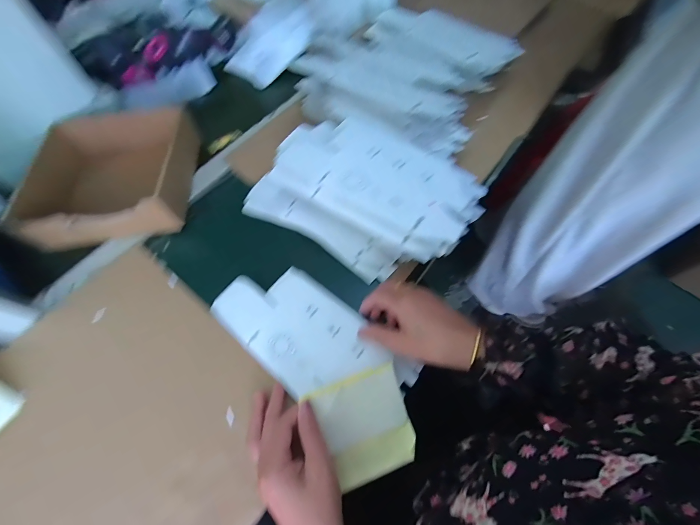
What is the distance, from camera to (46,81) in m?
0.510

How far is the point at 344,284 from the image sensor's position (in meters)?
0.580

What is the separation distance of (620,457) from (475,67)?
593 millimetres

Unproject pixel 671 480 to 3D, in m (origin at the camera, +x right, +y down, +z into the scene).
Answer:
(0.187, 0.127, 0.178)

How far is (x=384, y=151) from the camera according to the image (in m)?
0.445

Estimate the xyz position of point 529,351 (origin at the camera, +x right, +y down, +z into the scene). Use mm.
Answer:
(184, 91, 313)

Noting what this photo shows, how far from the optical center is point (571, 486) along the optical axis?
0.695 feet

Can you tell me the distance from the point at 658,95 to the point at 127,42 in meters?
1.063

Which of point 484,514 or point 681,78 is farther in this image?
point 681,78

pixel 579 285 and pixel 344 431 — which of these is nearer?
pixel 344 431

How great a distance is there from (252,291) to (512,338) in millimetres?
339

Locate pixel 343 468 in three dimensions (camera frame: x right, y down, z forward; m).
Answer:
(-0.007, 0.220, 0.326)

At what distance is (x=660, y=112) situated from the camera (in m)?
0.440

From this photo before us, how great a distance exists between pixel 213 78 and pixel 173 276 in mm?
480

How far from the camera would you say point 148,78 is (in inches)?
26.76

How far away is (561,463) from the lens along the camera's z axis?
226 mm

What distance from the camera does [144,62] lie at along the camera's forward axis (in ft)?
2.169

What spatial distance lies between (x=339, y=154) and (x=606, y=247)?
2.109ft

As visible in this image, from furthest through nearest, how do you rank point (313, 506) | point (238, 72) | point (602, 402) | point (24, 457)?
point (238, 72) > point (24, 457) > point (602, 402) > point (313, 506)

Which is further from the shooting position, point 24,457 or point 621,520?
point 24,457

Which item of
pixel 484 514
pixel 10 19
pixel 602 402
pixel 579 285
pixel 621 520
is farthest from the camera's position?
pixel 579 285

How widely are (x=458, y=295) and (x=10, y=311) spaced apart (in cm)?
119.2

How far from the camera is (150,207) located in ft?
1.504
